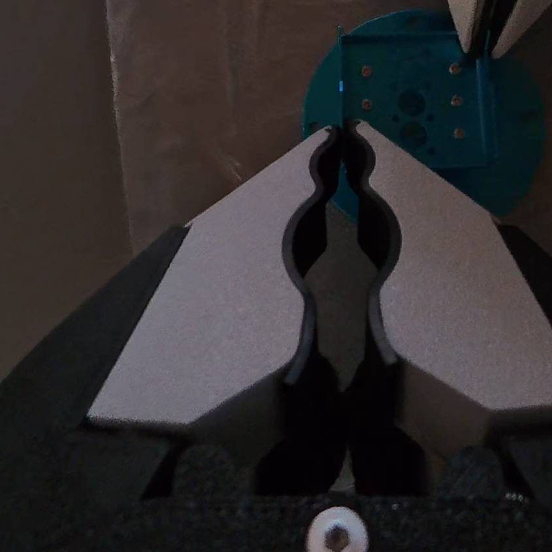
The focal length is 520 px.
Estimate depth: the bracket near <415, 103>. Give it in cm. ~15.0 cm
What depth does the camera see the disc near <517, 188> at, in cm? ~15.7 cm
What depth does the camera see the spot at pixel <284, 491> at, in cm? ~17.0 cm
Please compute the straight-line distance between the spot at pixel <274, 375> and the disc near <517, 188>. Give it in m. ~0.121 m
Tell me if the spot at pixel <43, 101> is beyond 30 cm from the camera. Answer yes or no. no
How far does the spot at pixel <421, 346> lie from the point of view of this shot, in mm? ~74 mm
